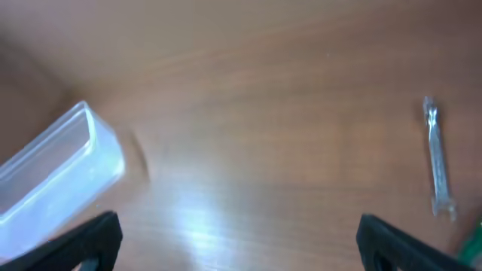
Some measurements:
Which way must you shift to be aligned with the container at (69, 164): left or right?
left

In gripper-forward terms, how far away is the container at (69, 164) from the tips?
0.293 m

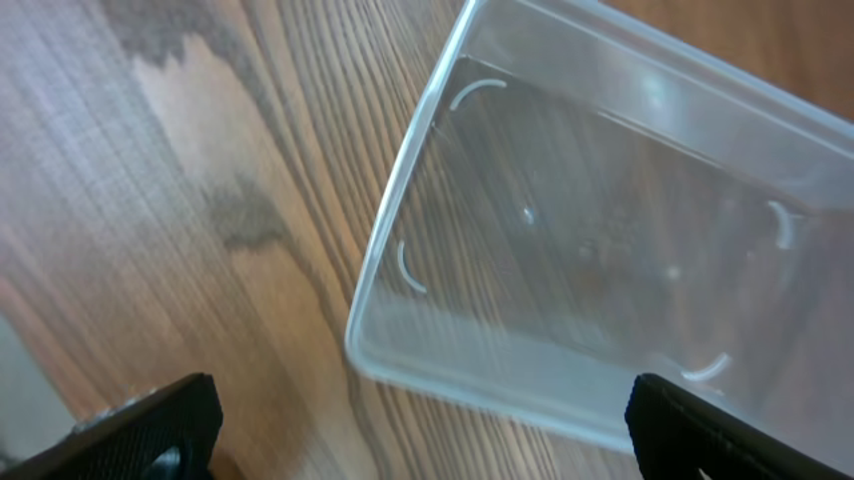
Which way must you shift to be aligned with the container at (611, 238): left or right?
right

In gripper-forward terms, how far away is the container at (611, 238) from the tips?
0.206 m

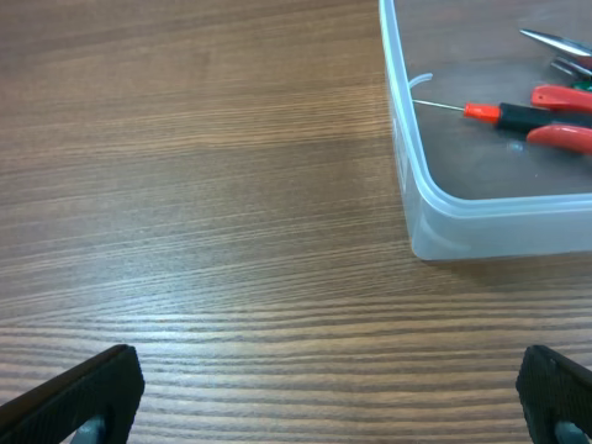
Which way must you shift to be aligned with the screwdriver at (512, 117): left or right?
right

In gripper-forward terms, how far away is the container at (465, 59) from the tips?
0.277 m

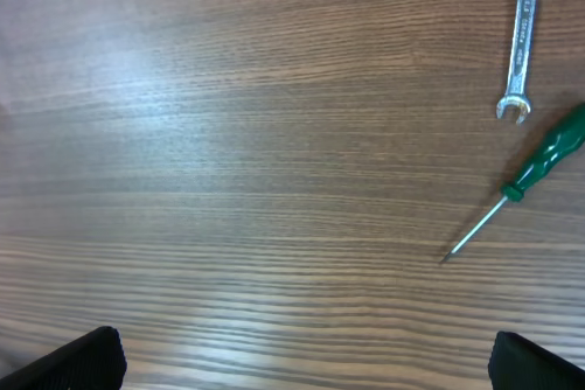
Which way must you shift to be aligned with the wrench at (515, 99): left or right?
right

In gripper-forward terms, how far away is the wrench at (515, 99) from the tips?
0.183 m

